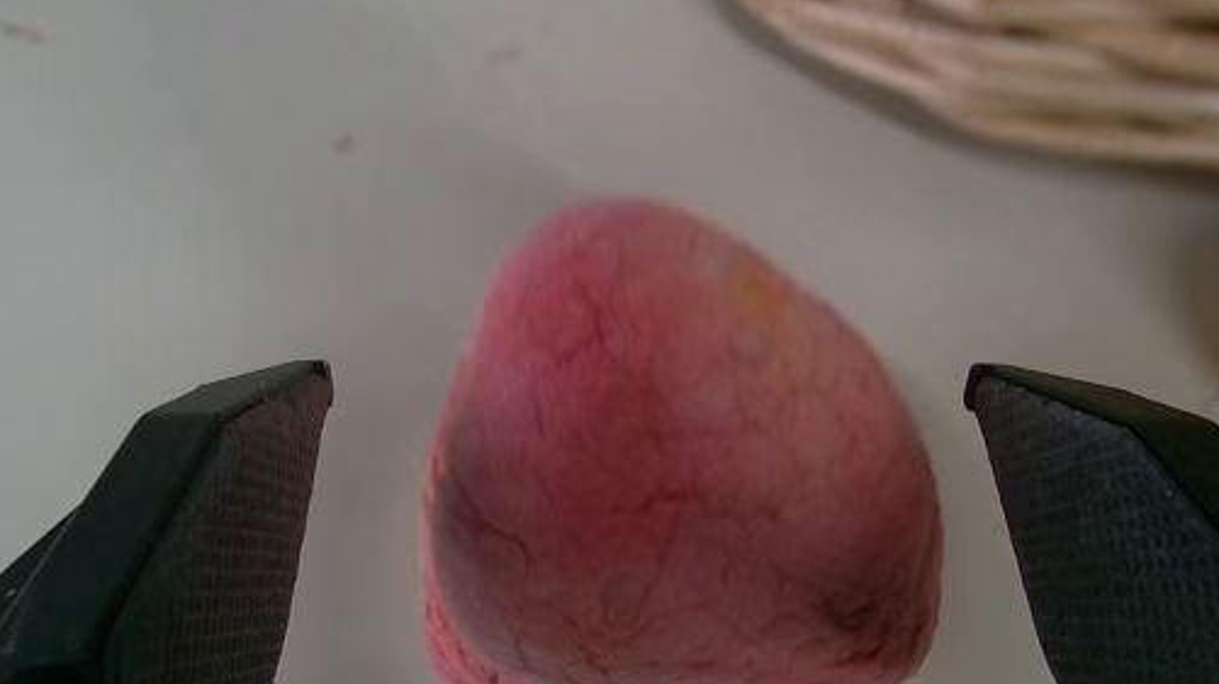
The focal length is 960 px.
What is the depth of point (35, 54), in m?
0.210
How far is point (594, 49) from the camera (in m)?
0.190
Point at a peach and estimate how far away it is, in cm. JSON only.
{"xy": [682, 483], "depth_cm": 8.9}
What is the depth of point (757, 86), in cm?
18.1
